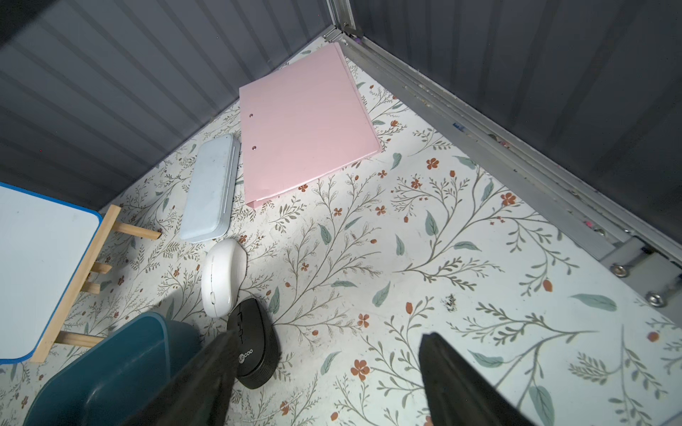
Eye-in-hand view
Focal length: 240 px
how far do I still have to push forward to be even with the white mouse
21.1cm
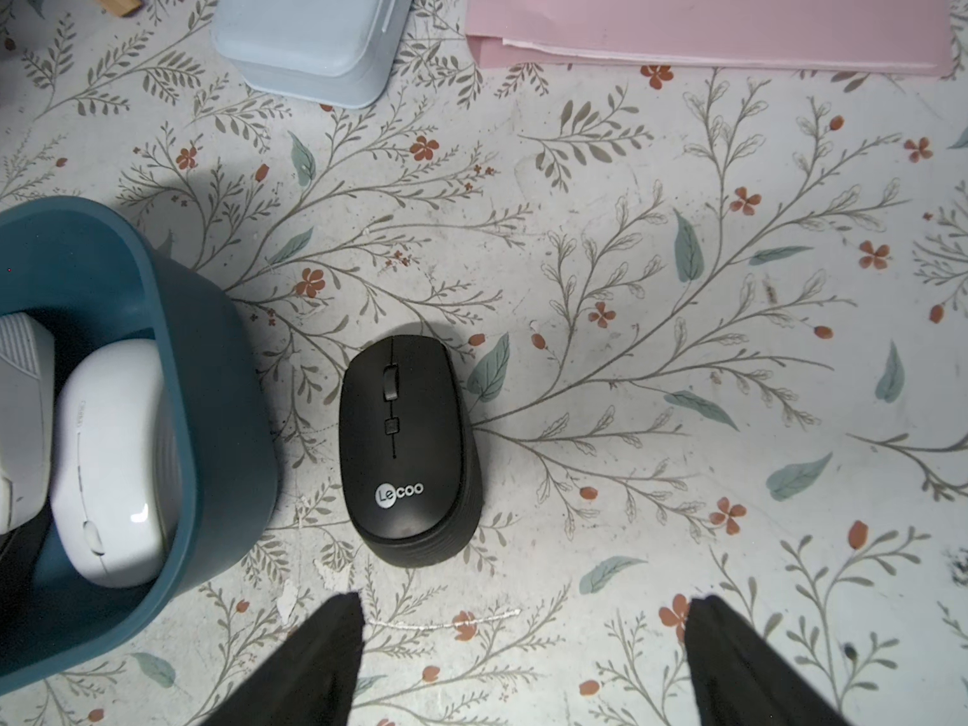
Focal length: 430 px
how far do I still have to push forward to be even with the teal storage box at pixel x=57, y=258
13.0cm
